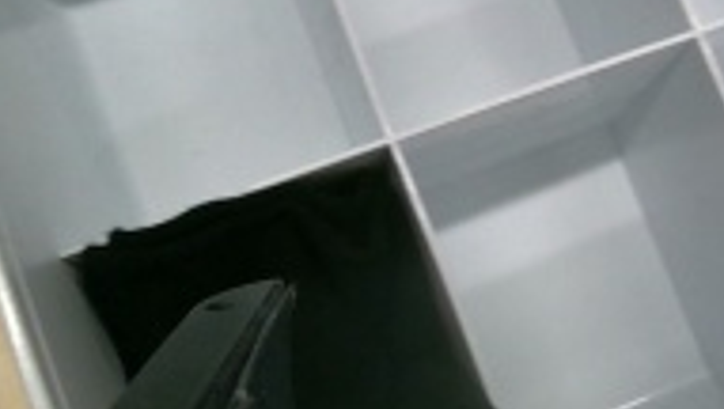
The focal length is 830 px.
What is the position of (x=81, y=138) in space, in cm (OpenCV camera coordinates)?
(-6.0, -1.4, 18.5)

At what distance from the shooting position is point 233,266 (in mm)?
146

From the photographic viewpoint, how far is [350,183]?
0.14m

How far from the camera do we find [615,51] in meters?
0.18

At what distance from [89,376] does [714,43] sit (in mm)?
131

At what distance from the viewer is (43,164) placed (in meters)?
0.15

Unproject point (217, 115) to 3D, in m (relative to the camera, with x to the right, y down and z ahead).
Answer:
(-0.033, -0.021, 0.201)

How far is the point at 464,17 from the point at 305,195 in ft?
0.28

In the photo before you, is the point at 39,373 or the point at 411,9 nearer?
the point at 39,373

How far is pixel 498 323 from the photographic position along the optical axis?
19.3 centimetres

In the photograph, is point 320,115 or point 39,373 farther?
point 320,115

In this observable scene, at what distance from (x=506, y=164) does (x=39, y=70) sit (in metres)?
0.10

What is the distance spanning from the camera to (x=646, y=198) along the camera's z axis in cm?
19.4

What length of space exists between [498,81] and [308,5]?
1.98 inches

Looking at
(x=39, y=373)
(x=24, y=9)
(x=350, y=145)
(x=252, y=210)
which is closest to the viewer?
(x=39, y=373)

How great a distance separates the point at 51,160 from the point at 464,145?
78 millimetres

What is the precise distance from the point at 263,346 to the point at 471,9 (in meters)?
0.14

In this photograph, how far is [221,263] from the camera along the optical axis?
0.15 meters

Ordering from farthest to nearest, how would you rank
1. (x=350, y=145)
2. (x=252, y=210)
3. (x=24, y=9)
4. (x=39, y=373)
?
1. (x=350, y=145)
2. (x=24, y=9)
3. (x=252, y=210)
4. (x=39, y=373)

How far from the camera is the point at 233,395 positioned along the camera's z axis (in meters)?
0.08

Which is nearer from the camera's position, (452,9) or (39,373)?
(39,373)

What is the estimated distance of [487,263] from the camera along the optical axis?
0.20 meters

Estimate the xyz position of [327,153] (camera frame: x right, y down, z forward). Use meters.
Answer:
(-0.008, -0.012, 0.200)
